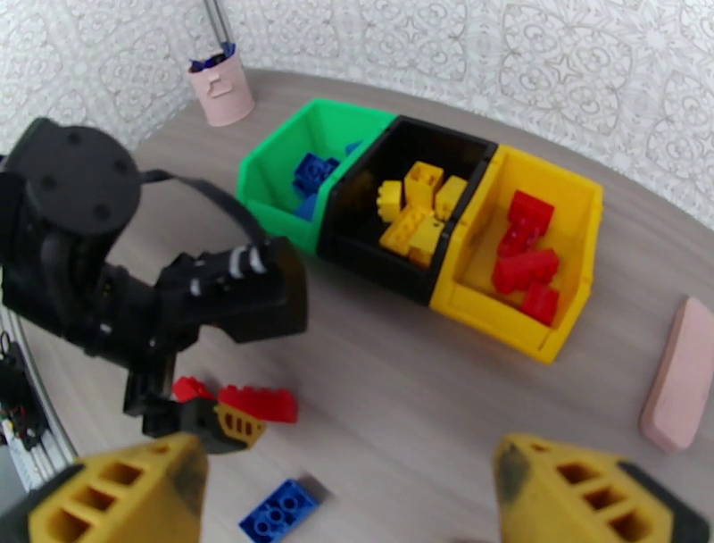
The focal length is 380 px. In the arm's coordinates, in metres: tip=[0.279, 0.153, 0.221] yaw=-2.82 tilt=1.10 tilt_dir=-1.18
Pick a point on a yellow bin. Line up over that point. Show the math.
Yellow bin: at (464, 295)
Going straight down, the gripper lands at: (397, 487)
Error right in the image ~ 0.065 m
Error up in the image ~ 0.146 m
Image right, in the arm's axes = (cos(yaw), sin(yaw)) = (cos(-2.82), sin(-2.82)) = (-0.949, -0.316)
Image up, in the arm's axes = (-sin(yaw), cos(yaw)) = (0.316, -0.949)
Move = error right * image right + error up * image up = 0.065 * (-0.949, -0.316) + 0.146 * (0.316, -0.949) = (-0.016, -0.159) m
Goal = tip + move = (0.279, 0.153) + (-0.016, -0.159) = (0.263, -0.006) m
Length of the move = sqrt((-0.016)**2 + (-0.159)**2) = 0.160 m
Already lined up (within 0.02 m)? 0.160 >= 0.02, so no
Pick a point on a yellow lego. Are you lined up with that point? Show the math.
Yellow lego: at (390, 191)
Going straight down, the gripper lands at: (397, 487)
Error right in the image ~ 0.013 m
Error up in the image ~ 0.282 m
Image right, in the arm's axes = (cos(yaw), sin(yaw)) = (cos(-2.82), sin(-2.82)) = (-0.949, -0.316)
Image up, in the arm's axes = (-sin(yaw), cos(yaw)) = (0.316, -0.949)
Move = error right * image right + error up * image up = 0.013 * (-0.949, -0.316) + 0.282 * (0.316, -0.949) = (0.077, -0.272) m
Goal = tip + move = (0.279, 0.153) + (0.077, -0.272) = (0.356, -0.119) m
Length of the move = sqrt(0.077**2 + (-0.272)**2) = 0.283 m
Lined up (within 0.02 m)? 0.283 >= 0.02, so no
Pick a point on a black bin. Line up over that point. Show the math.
Black bin: at (352, 227)
Going straight down, the gripper lands at: (397, 487)
Error right in the image ~ -0.030 m
Error up in the image ~ 0.251 m
Image right, in the arm's axes = (cos(yaw), sin(yaw)) = (cos(-2.82), sin(-2.82)) = (-0.949, -0.316)
Image up, in the arm's axes = (-sin(yaw), cos(yaw)) = (0.316, -0.949)
Move = error right * image right + error up * image up = -0.030 * (-0.949, -0.316) + 0.251 * (0.316, -0.949) = (0.108, -0.229) m
Goal = tip + move = (0.279, 0.153) + (0.108, -0.229) = (0.387, -0.076) m
Length of the move = sqrt(0.108**2 + (-0.229)**2) = 0.253 m
Already lined up (within 0.02 m)? 0.253 >= 0.02, so no
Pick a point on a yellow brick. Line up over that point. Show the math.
Yellow brick: at (425, 178)
Going straight down, the gripper lands at: (397, 487)
Error right in the image ~ 0.052 m
Error up in the image ~ 0.295 m
Image right, in the arm's axes = (cos(yaw), sin(yaw)) = (cos(-2.82), sin(-2.82)) = (-0.949, -0.316)
Image up, in the arm's axes = (-sin(yaw), cos(yaw)) = (0.316, -0.949)
Move = error right * image right + error up * image up = 0.052 * (-0.949, -0.316) + 0.295 * (0.316, -0.949) = (0.044, -0.296) m
Goal = tip + move = (0.279, 0.153) + (0.044, -0.296) = (0.323, -0.143) m
Length of the move = sqrt(0.044**2 + (-0.296)**2) = 0.299 m
Already lined up (within 0.02 m)? 0.299 >= 0.02, so no
